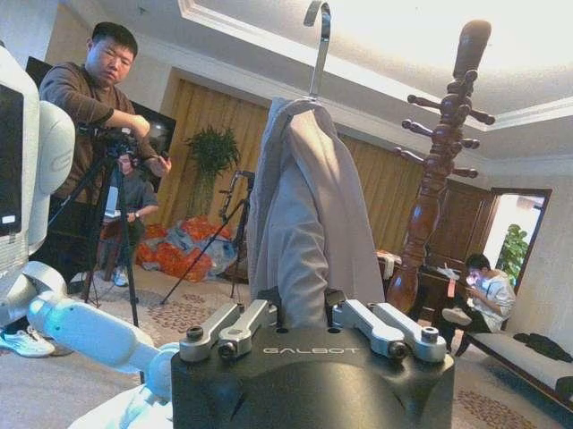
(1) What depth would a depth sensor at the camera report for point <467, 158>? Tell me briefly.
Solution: About 5.03 m from the camera.
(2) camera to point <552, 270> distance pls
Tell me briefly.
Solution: Close to 3.78 m.
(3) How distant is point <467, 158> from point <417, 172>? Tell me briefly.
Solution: I'd say 0.75 m.
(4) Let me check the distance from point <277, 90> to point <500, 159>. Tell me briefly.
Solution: That's roughly 3.27 m.
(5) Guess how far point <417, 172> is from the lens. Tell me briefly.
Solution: It's 5.55 m away.
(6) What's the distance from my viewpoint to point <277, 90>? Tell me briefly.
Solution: Estimated at 4.45 m.
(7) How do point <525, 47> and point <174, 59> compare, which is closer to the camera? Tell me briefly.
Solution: Point <525, 47> is in front.
